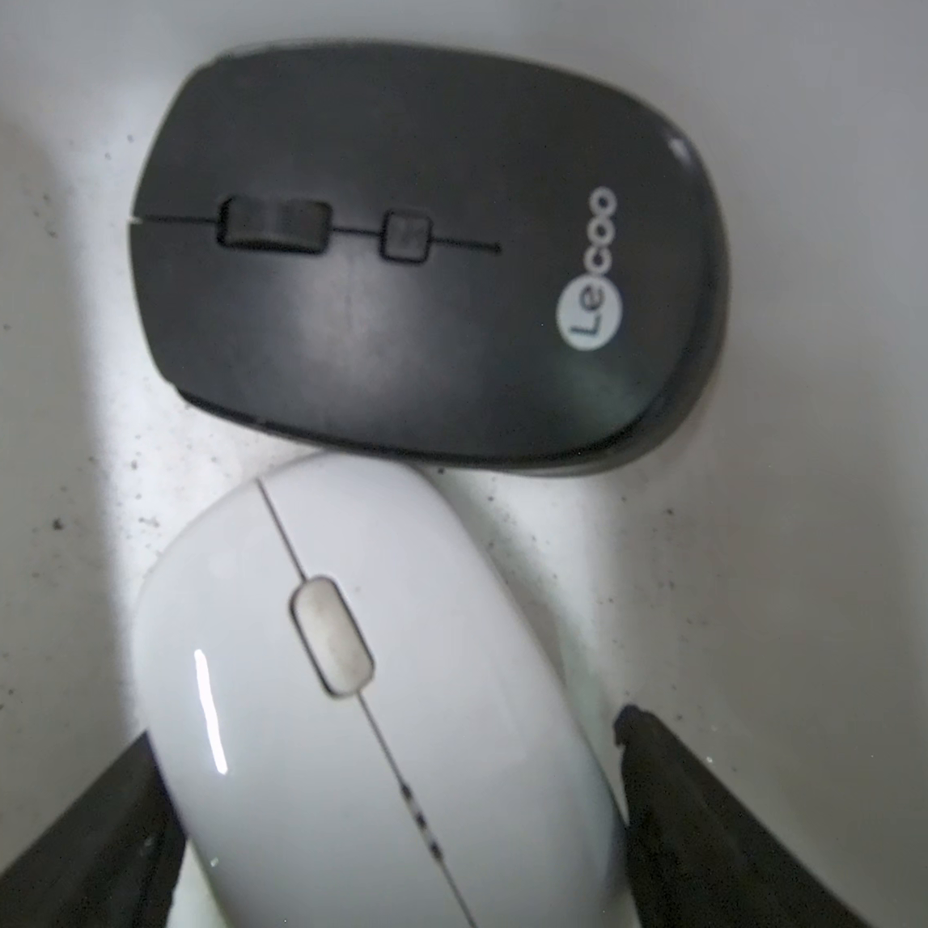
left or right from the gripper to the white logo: right
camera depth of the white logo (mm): 78
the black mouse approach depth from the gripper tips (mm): 18
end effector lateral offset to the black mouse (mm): 2 right
